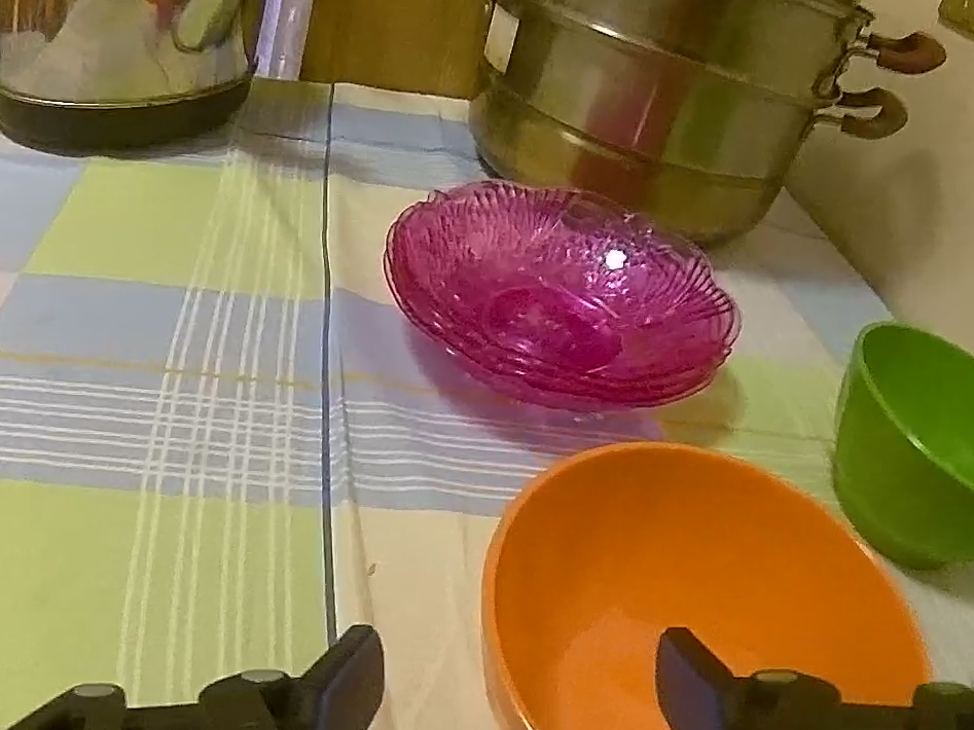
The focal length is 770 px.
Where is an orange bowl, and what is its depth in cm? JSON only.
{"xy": [625, 543], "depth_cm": 26.4}
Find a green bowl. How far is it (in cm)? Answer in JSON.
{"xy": [940, 478], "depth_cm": 30.5}
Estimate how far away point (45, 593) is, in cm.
23.3
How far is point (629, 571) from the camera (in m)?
0.268
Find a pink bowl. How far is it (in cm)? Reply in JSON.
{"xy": [556, 293], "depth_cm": 42.9}
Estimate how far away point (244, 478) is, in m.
0.298
